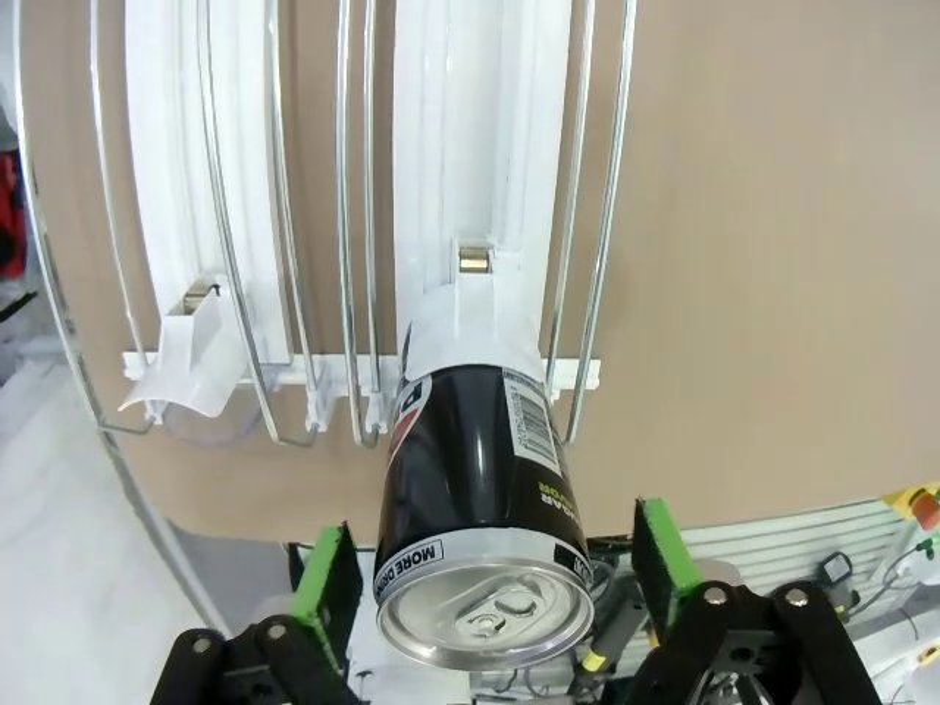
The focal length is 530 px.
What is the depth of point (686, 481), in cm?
30.9
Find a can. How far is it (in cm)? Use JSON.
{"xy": [481, 588], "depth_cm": 10.8}
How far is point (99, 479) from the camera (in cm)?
134.1
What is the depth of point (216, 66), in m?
0.166
